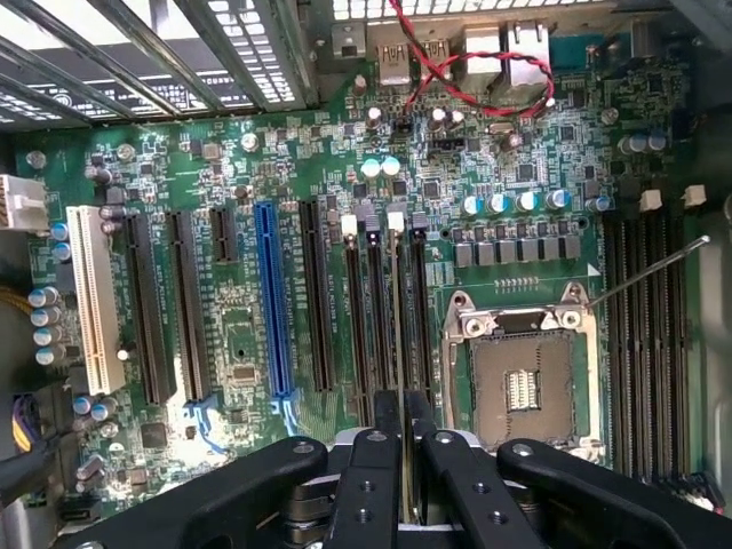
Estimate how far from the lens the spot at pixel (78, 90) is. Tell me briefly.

It's about 17.0 cm away.

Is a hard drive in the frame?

no

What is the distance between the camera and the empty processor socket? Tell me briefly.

Roughly 22.1 cm from the viewpoint.

